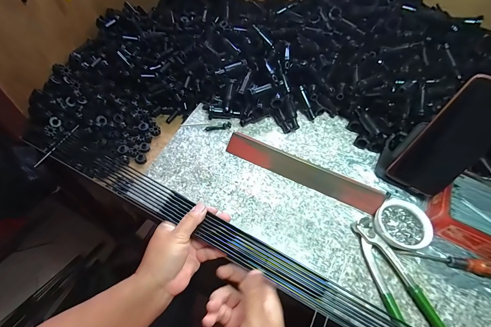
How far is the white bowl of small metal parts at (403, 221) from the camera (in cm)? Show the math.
Endpoints: (373, 224), (431, 224)
Real span ≈ 8.6 cm
Apparent span = 431 - 373 = 58 px
Focal length ≈ 260 px
Distance = focal length × real span / apparent span = 260 × 8.6 / 58 = 38.6 cm
